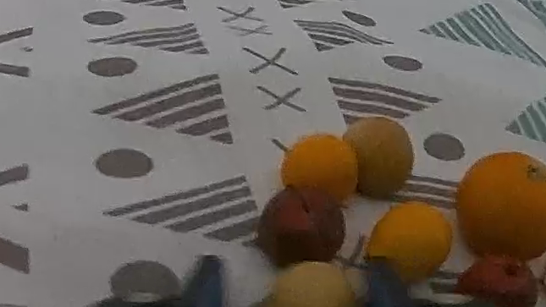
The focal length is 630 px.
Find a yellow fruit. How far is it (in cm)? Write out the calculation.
Position in the image: (415, 235)
Edges: (381, 218), (442, 261)
Size in the image = sqrt((442 - 381)^2 + (261 - 218)^2) = 75 px
Physical size: about 2.3 cm
Depth = focal length * physical size / size in the image = 630 * 2.3 / 75 = 19.3 cm
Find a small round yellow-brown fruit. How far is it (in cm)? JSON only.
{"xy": [382, 143], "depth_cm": 21.3}
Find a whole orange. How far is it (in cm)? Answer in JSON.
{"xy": [509, 197], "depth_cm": 19.4}
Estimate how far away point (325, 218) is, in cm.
17.9
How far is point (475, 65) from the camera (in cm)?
30.7
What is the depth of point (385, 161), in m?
0.212
